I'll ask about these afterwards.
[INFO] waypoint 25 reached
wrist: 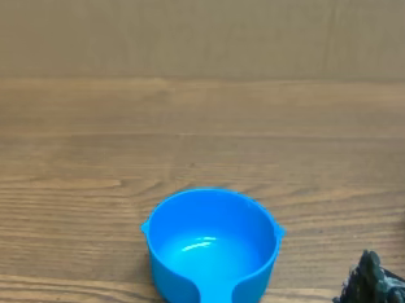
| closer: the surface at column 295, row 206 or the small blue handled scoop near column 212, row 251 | the small blue handled scoop near column 212, row 251 |
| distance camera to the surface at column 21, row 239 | 32.8 cm |
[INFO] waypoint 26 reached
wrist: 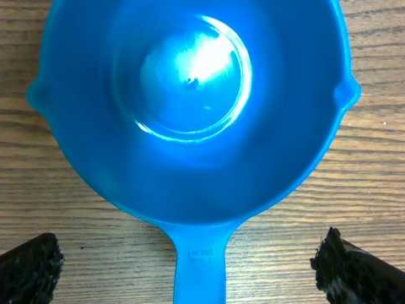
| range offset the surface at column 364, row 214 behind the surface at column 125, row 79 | 4.2 cm |
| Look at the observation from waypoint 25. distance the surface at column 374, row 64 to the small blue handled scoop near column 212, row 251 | 42.2 cm |
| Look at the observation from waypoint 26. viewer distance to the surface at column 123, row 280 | 15.2 cm |
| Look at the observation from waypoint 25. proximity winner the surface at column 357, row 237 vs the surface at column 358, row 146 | the surface at column 357, row 237 |
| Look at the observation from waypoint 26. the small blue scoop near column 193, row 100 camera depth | 12.2 cm |
